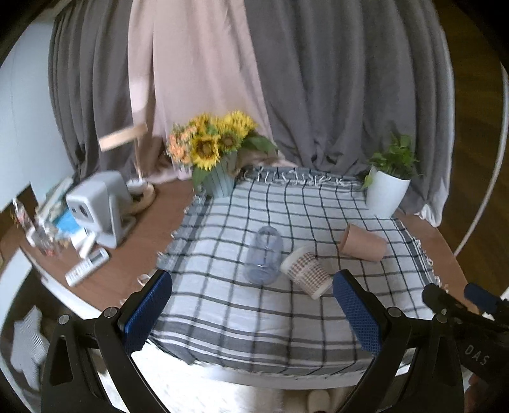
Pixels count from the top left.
The real-world width of the paper cup at <307, 275> is close to 6.1 centimetres.
Weighing the checked cloth at <223, 305> against the potted plant at <390, 187> for camera distance, the nearer is the checked cloth.
